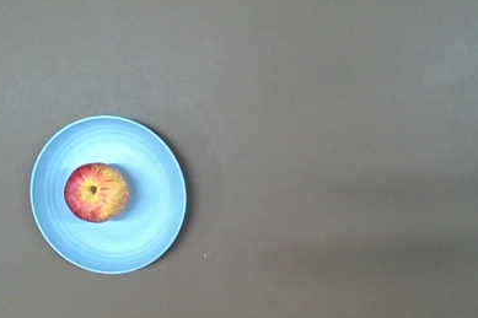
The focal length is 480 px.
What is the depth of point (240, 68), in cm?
58.2
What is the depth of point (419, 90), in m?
0.57
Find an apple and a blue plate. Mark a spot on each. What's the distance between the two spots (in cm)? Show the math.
Apple: at (97, 187), depth ≈ 55.6 cm
Blue plate: at (122, 244), depth ≈ 61.8 cm
Offset across the image ≈ 7.4 cm
Depth offset = 61.8 − 55.6 = 6.2 cm
Distance = √(offset across the image² + depth offset²) = √(7.4² + 6.2²) = 9.7 cm
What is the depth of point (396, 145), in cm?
58.4
